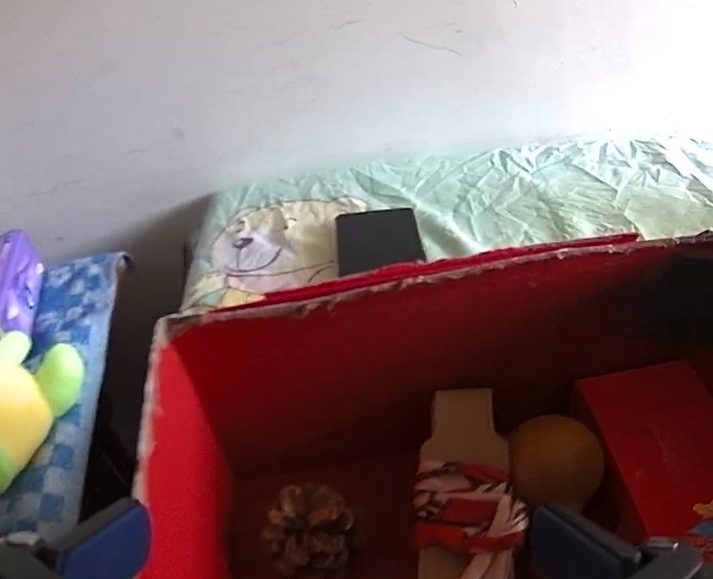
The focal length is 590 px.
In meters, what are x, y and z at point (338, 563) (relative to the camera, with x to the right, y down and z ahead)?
(-0.009, 0.134, 0.269)

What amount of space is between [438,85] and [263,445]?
444 mm

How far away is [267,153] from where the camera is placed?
642 millimetres

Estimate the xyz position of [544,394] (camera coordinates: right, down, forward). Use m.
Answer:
(0.108, 0.058, 0.323)

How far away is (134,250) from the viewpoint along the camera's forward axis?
691 millimetres

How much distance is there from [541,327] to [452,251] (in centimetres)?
21.4

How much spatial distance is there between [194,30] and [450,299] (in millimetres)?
436

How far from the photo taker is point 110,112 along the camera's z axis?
0.589 m

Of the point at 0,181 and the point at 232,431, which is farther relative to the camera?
the point at 0,181

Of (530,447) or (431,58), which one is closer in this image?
(530,447)

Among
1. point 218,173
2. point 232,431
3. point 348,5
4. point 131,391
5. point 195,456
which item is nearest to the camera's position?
point 195,456

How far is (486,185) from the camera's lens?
0.591 m

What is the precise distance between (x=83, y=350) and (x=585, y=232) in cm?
45.4

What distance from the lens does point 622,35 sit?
22.90 inches

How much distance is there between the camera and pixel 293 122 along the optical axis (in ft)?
2.046

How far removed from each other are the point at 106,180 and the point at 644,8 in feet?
2.105

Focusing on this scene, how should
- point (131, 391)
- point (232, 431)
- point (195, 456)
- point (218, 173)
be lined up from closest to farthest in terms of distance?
point (195, 456)
point (232, 431)
point (218, 173)
point (131, 391)

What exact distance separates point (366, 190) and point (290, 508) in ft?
1.283

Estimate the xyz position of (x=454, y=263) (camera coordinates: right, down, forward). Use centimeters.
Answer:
(4.6, -1.2, 27.6)

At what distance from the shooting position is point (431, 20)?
569 mm

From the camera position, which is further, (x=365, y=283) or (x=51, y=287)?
(x=51, y=287)

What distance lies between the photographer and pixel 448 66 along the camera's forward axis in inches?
23.61

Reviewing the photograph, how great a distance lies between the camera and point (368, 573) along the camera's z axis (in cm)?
28.2
